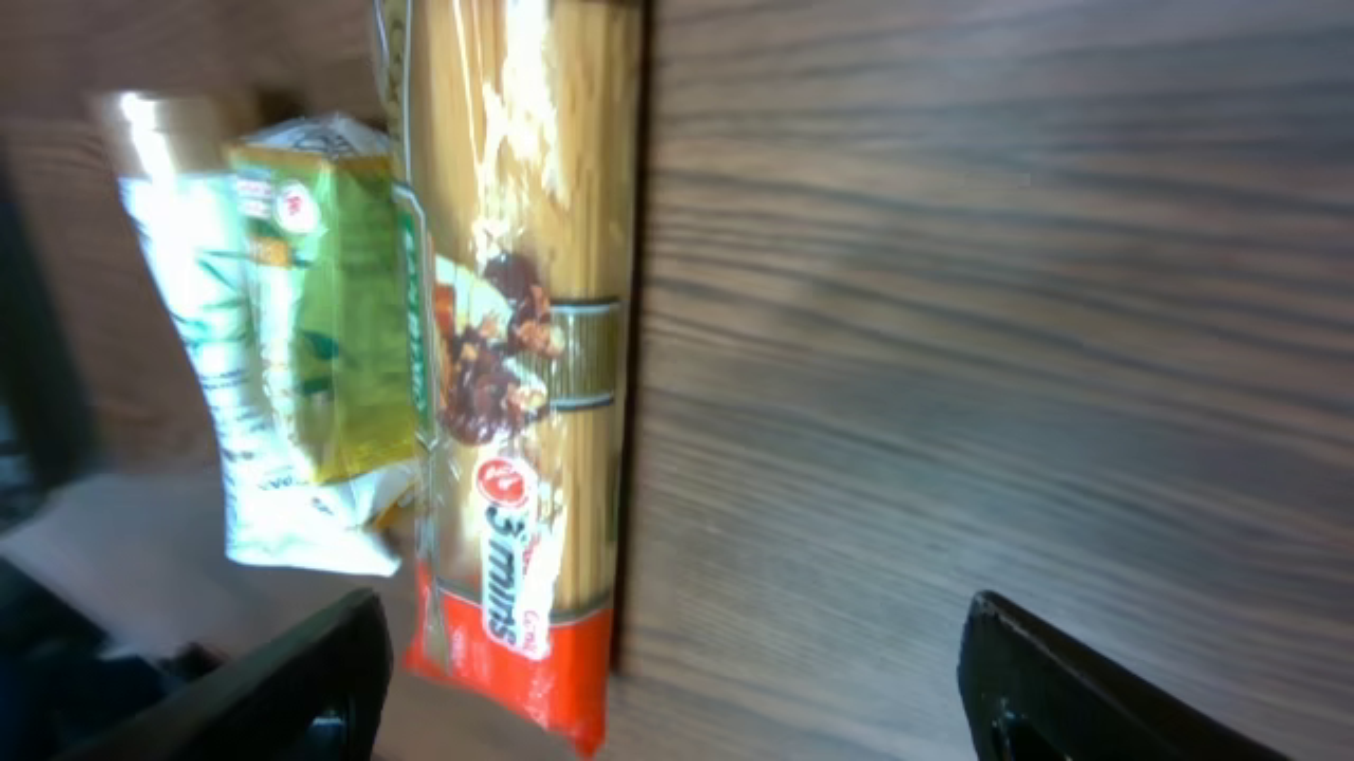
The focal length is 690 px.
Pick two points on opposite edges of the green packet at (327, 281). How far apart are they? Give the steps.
True span ≈ 12.0 cm
Endpoints: (304, 118), (356, 474)
Span in the image = √((356 − 304)² + (474 − 118)²) = 360 px
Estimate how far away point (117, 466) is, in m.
0.46
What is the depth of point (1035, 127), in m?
0.14
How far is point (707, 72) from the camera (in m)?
0.17
